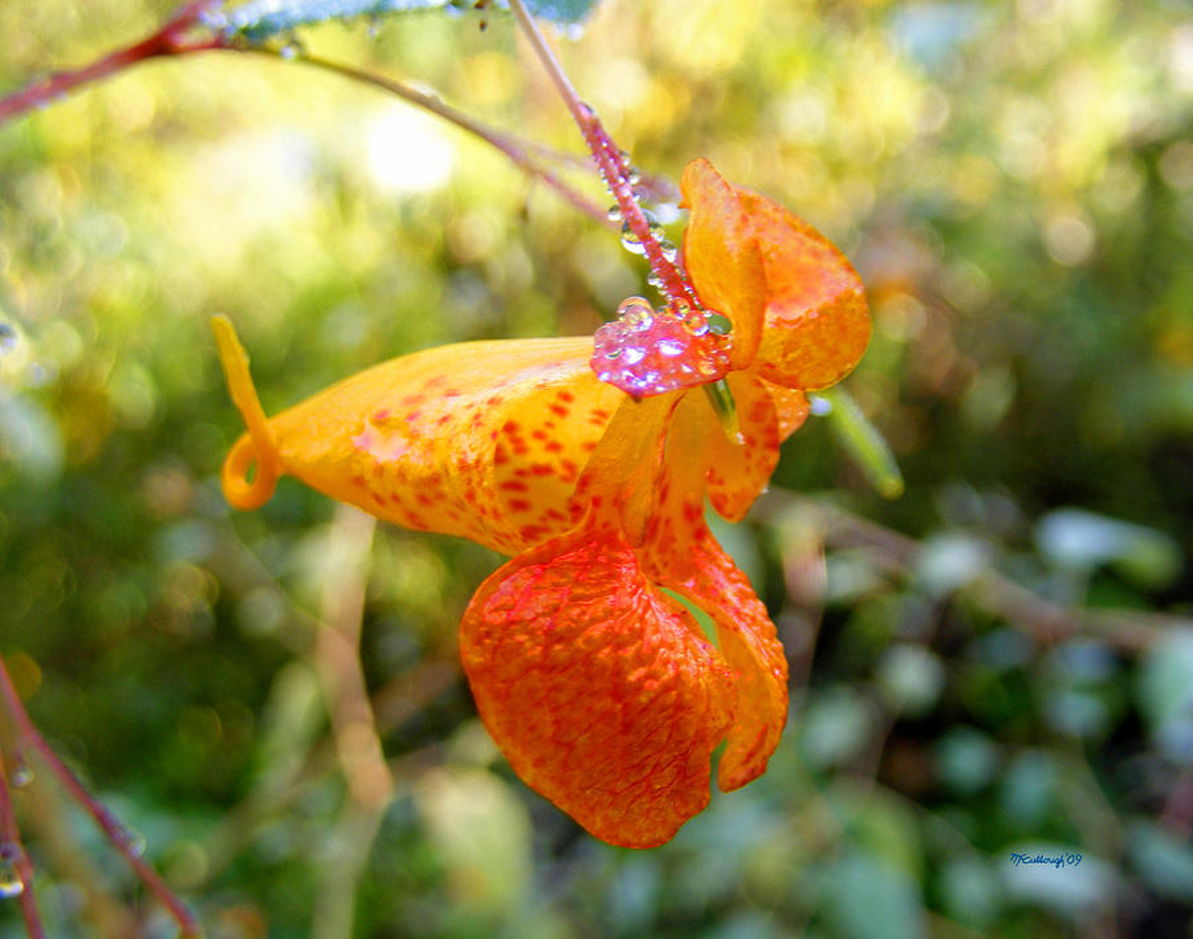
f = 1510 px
Find the depth of the thin red stem seen at (468,126). [mm]
60 mm.
The orange jewelweed flower seen at (599,505) to the yellow orange petal seen at (451,440), how far (mm)?
~6 mm
Quick check: how far is point (525,586) from the red spotted petal seen at (719,597) (mm)?
About 9 mm, straight-line.
Give me the depth of the yellow orange petal seen at (451,440). [mm]
Depth: 55 mm.
How far back from the lens is the red spotted petal seen at (719,597) (mm)?
59 mm.
